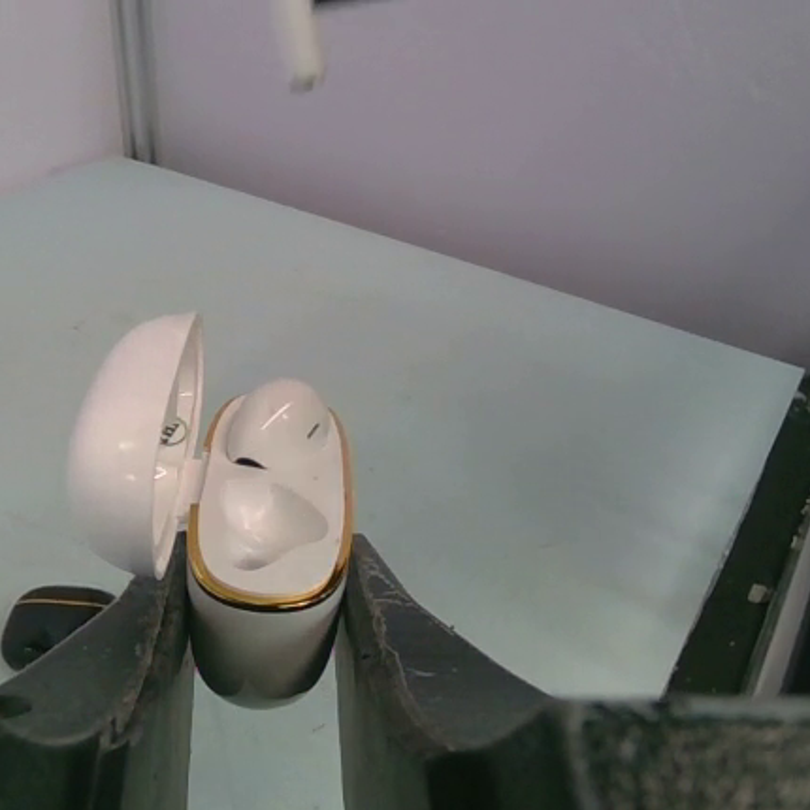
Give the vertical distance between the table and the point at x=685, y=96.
about 150 millimetres
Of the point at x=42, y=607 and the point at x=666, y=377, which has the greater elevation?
the point at x=42, y=607
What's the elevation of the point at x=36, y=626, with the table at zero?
about 21 millimetres
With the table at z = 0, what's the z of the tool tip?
about 203 millimetres
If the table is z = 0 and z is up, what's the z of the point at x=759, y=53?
about 185 millimetres
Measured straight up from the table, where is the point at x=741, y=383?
about 0 millimetres
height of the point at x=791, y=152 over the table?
about 127 millimetres
